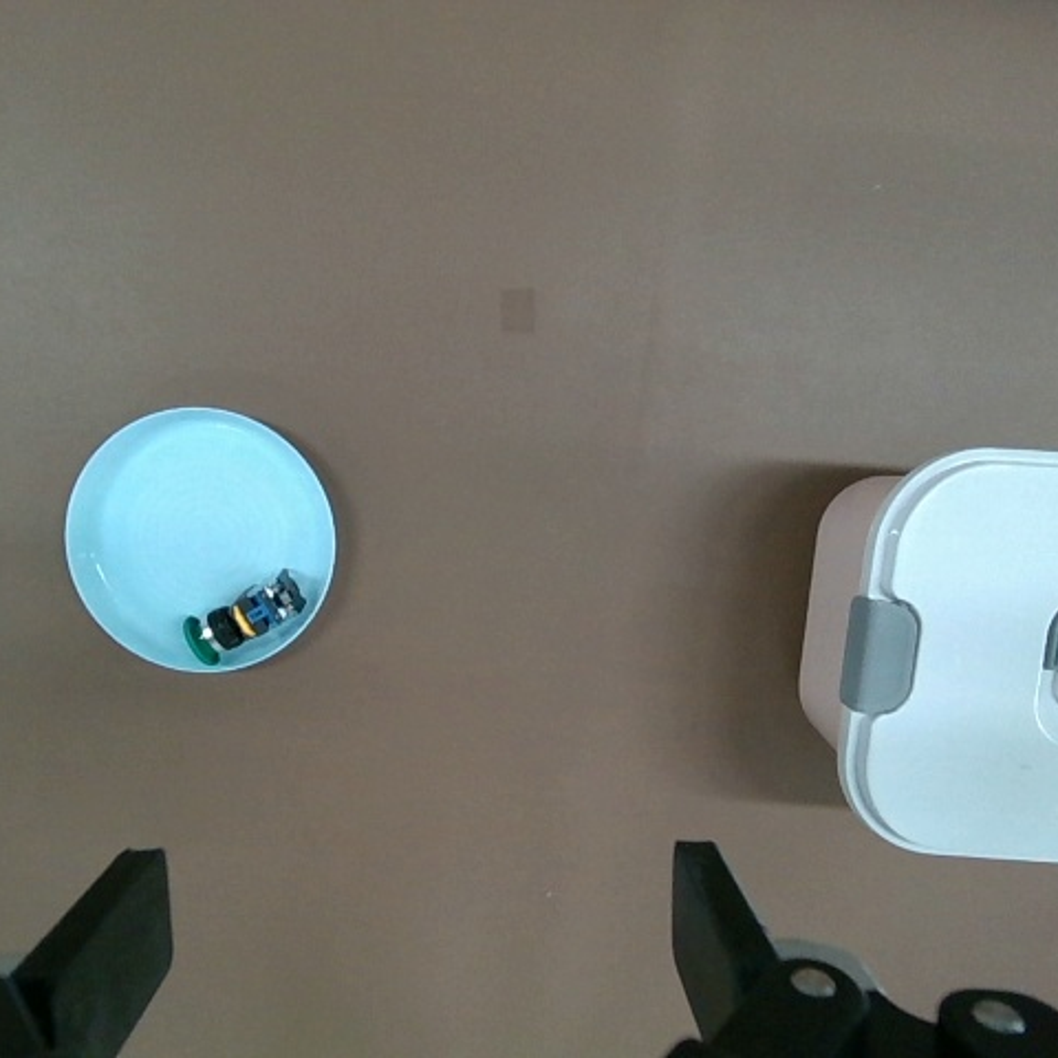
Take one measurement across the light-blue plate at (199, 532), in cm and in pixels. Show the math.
Actual size ≈ 18.6 cm
Opposite edges: (65, 540), (336, 540)
Size in the image = 336 − 65 = 271 px
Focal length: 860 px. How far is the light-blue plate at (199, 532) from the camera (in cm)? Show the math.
Distance from the camera = focal length × actual size ÷ size in the image = 860 × 18.6 ÷ 271 = 59.0 cm
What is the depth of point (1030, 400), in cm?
61.0
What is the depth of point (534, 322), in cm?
59.0
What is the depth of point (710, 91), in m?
0.573
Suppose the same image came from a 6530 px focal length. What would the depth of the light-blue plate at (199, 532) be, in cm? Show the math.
Distance from the camera = focal length × actual size ÷ size in the image = 6530 × 18.6 ÷ 271 = 448.2 cm
